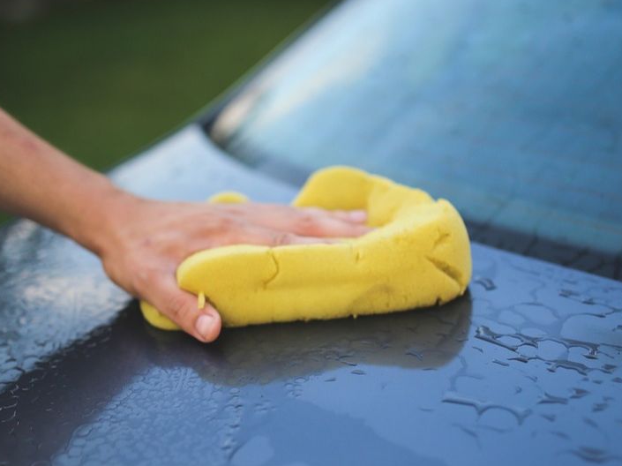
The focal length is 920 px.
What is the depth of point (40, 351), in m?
0.55
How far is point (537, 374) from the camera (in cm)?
48.4
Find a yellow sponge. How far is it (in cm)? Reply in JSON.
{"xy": [338, 268], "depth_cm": 54.7}
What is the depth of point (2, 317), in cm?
58.1
